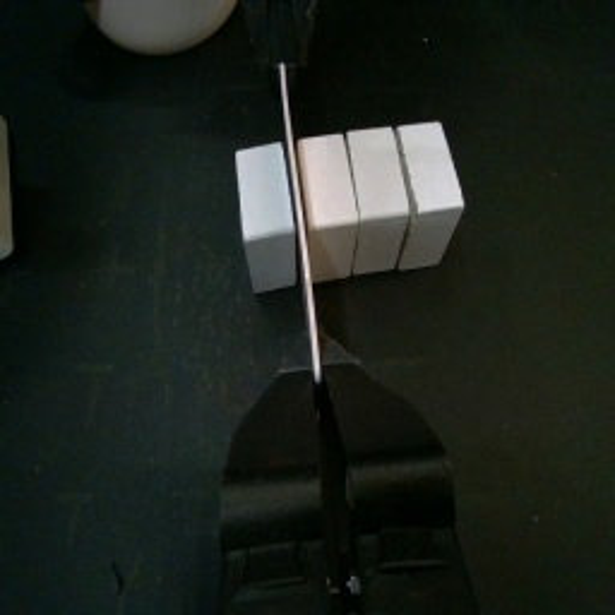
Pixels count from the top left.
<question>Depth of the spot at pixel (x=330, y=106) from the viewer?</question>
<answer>0.185 metres</answer>
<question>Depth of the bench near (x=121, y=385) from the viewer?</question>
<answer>0.146 metres</answer>
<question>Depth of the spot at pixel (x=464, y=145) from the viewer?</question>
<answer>0.176 metres</answer>
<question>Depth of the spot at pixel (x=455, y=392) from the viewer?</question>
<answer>0.144 metres</answer>
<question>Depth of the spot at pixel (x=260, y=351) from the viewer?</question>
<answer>0.150 metres</answer>
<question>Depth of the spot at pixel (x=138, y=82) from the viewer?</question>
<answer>0.189 metres</answer>
